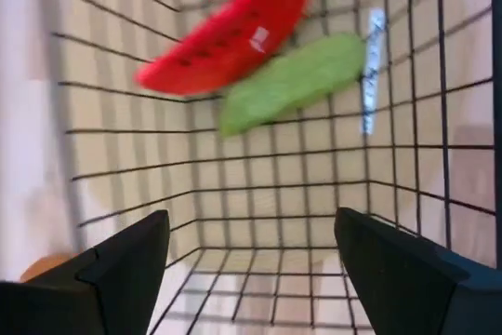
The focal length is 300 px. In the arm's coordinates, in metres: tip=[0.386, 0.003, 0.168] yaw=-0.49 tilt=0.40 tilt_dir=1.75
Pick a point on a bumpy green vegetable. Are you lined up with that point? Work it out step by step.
Bumpy green vegetable: pixel (312, 73)
Going straight down, the gripper lands at: (283, 185)
Error right in the image ~ 0.024 m
Error up in the image ~ 0.085 m
Image right, in the arm's axes = (cos(yaw), sin(yaw)) = (cos(-0.49), sin(-0.49)) = (0.882, -0.471)
Image up, in the arm's axes = (-sin(yaw), cos(yaw)) = (0.471, 0.882)
Move = error right * image right + error up * image up = 0.024 * (0.882, -0.471) + 0.085 * (0.471, 0.882) = (0.061, 0.064) m
Goal = tip + move = (0.386, 0.003) + (0.061, 0.064) = (0.447, 0.067) m
Length of the move = sqrt(0.061**2 + 0.064**2) = 0.088 m
Lined up (within 0.02 m)? 0.088 >= 0.02, so no
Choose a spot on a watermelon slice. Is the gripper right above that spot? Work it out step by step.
Watermelon slice: pixel (231, 45)
Going straight down, the gripper lands at: (283, 185)
Error right in the image ~ -0.035 m
Error up in the image ~ 0.108 m
Image right, in the arm's axes = (cos(yaw), sin(yaw)) = (cos(-0.49), sin(-0.49)) = (0.882, -0.471)
Image up, in the arm's axes = (-sin(yaw), cos(yaw)) = (0.471, 0.882)
Move = error right * image right + error up * image up = -0.035 * (0.882, -0.471) + 0.108 * (0.471, 0.882) = (0.020, 0.112) m
Goal = tip + move = (0.386, 0.003) + (0.020, 0.112) = (0.406, 0.115) m
Length of the move = sqrt(0.020**2 + 0.112**2) = 0.114 m
Lined up (within 0.02 m)? 0.114 >= 0.02, so no
